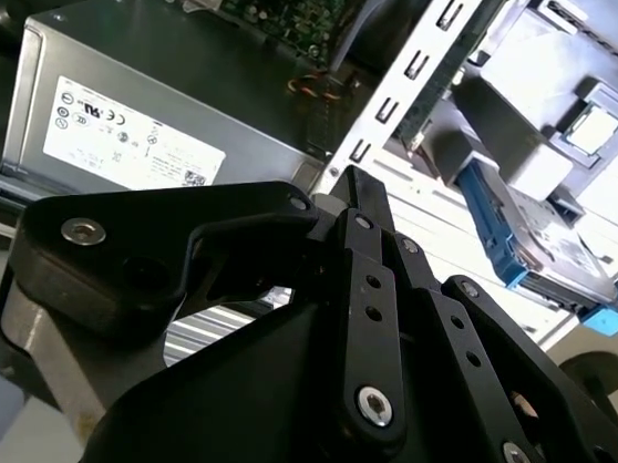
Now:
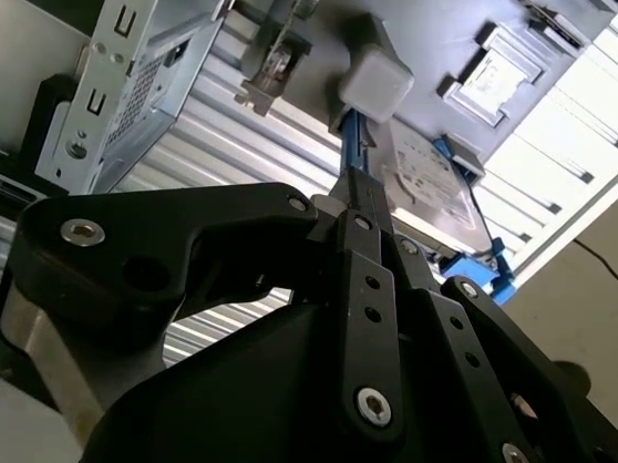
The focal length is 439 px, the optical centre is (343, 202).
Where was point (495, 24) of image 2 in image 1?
[596, 80]
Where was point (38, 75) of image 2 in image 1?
hidden
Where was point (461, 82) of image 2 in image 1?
[561, 131]
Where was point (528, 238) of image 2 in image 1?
[610, 260]
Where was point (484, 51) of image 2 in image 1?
[584, 103]
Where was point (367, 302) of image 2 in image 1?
on the gripper
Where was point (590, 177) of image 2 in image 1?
out of view
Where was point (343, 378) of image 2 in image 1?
on the gripper
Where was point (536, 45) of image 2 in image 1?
out of view
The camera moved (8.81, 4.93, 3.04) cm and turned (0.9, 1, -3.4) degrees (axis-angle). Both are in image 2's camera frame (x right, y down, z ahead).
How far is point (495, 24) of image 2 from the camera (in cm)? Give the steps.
Match in image 1: (596, 80)
Lens distortion: small
With the camera's turn undone = (596, 80) rotated by (-0.9, -1, 3.4) degrees = (591, 103)
Disparity in x = 591 − 495 = 96 px
Pixels from centre = 591 − 343 = 248 px
Depth = (focal length × move right − pixels from centre × move ahead) / disparity = (439 × 8.81 − 248 × 3.04) / 96 = (3867.59 − 753.92) / 96 = 3113.67 / 96 = 32.4 cm
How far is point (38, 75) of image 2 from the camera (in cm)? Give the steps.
Match in image 1: hidden, so can't triangulate
Estimated depth ≈ 19.1 cm
